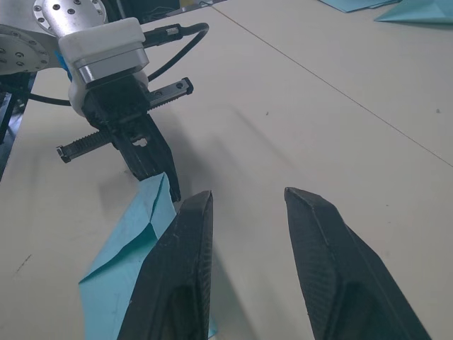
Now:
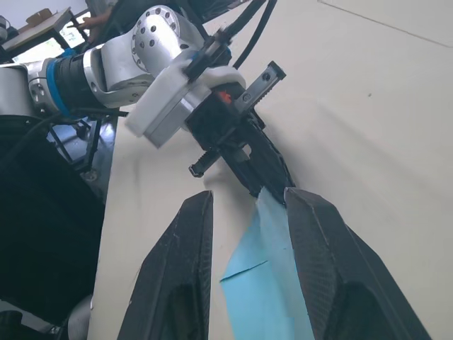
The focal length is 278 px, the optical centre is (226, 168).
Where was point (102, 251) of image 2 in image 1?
out of view
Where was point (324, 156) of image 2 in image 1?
[220, 157]
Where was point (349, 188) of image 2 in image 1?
[235, 186]
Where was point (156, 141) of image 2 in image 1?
moved
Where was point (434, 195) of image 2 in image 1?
hidden
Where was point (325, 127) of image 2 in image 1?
[226, 132]
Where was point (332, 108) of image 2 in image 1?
[234, 116]
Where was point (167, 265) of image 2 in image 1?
on the gripper
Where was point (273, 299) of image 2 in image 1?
hidden
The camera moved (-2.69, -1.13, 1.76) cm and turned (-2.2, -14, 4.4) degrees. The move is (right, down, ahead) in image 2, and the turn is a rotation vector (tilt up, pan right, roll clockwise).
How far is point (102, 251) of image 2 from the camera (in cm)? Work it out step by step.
In image 1: out of view, so can't triangulate
Depth ≈ 24.4 cm
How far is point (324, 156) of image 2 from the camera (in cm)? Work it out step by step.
In image 1: (220, 157)
Lens distortion: small
Without the rotation = (220, 157) rotated by (2.2, 14, -4.4) degrees = (288, 144)
Disparity in x = 288 - 324 = -36 px
Pixels from centre = 288 - 226 = 62 px
Depth = (focal length * move right - pixels from centre * move ahead) / disparity = (278 * (-2.69) - 62 * 1.76) / (-36) = (-747.82 - 109.12) / (-36) = -856.94 / (-36) = 23.8 cm
